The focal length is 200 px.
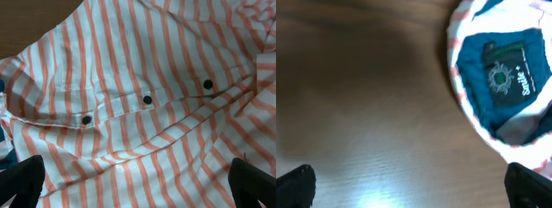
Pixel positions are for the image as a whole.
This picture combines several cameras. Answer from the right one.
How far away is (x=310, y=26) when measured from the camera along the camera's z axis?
145mm

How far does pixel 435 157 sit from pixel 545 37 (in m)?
0.17

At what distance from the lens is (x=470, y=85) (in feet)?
0.61

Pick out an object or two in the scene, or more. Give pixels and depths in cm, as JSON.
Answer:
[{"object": "collar label", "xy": [509, 78], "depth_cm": 19.9}]

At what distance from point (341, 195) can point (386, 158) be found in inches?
1.77

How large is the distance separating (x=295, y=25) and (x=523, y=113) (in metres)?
0.22

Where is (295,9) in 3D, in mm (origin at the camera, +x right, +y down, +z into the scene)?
(-87, -69, 141)

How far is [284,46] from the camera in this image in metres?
0.14

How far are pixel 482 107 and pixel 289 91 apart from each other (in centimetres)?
16.5

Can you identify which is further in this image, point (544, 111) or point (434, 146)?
point (544, 111)

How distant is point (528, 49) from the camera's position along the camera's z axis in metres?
0.21

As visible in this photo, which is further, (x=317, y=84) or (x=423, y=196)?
(x=423, y=196)

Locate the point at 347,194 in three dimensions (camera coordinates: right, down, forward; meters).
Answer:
(-0.054, 0.072, 0.157)

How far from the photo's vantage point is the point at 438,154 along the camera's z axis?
183 mm

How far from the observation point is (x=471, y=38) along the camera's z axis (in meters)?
0.19

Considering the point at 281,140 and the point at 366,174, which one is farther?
the point at 366,174

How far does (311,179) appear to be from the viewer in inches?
3.63

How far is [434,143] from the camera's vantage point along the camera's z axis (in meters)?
0.18
